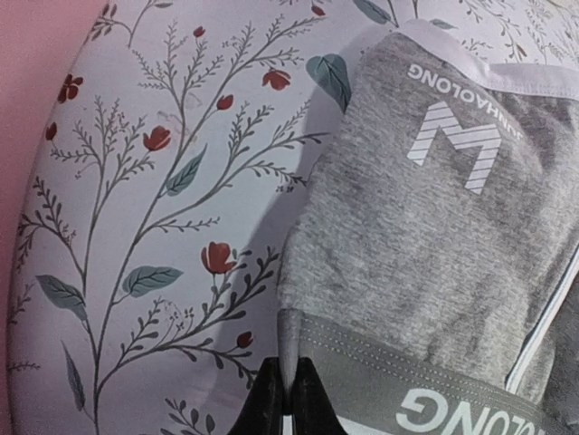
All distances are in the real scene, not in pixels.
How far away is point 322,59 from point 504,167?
0.091 m

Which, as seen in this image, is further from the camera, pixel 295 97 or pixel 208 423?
pixel 295 97

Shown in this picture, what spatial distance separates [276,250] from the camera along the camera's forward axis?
0.358ft

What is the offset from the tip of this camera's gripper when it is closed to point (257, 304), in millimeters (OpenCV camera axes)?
(-11, -20, 11)

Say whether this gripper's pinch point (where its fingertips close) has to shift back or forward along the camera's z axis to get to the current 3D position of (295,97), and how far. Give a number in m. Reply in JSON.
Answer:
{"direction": "forward", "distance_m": 0.029}

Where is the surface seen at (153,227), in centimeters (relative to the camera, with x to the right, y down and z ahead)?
(-4.9, 0.5, 10.6)

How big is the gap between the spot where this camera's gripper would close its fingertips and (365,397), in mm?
31

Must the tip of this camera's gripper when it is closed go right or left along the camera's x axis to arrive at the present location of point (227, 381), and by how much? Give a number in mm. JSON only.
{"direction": "left", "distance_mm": 21}

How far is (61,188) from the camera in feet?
0.342

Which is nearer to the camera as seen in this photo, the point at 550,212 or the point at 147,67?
the point at 550,212

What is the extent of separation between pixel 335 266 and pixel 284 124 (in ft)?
0.192

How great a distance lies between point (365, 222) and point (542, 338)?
10.1 cm

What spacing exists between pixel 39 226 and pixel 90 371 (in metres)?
0.062

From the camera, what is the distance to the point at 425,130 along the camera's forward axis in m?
0.111

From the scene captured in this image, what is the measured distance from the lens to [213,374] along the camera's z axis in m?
0.097

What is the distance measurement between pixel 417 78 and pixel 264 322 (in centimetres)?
11.2

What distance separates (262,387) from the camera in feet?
0.238

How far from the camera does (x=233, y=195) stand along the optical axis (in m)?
0.111

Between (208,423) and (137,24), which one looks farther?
(137,24)

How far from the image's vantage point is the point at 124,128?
112 mm

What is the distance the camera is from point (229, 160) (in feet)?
0.374

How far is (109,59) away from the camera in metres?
0.118

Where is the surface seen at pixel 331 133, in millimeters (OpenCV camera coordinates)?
(18, -32, 121)

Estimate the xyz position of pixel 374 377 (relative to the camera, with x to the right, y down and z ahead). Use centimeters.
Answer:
(3.1, 5.8, 9.6)

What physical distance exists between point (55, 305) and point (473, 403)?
0.172m
